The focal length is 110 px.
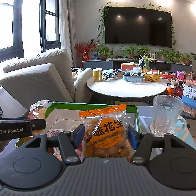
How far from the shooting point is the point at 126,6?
5.869ft

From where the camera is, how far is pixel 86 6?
6.354ft

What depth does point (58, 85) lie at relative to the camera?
63.8 cm

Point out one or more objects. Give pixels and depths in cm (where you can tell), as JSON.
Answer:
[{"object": "glass mug", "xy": [166, 114]}, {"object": "orange peanut packet", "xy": [105, 132], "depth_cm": 11.4}]

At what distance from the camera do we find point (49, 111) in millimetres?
337

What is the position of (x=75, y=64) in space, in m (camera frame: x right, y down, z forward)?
(-0.527, -0.795, 2.518)

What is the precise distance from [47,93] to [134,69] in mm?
799

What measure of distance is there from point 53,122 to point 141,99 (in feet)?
1.837

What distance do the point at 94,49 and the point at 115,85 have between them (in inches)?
69.98

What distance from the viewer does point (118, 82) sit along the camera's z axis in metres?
0.967

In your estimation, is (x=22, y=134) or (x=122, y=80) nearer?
(x=22, y=134)

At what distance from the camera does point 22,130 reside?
0.120 meters

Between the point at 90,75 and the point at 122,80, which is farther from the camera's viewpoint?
the point at 90,75

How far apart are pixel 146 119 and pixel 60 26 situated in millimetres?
2391

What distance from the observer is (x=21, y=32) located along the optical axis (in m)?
1.048

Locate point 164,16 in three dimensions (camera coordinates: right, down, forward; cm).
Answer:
(143.6, -185.0, 169.5)

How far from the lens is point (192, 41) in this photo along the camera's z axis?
1764 mm

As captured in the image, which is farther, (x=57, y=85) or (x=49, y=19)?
(x=49, y=19)
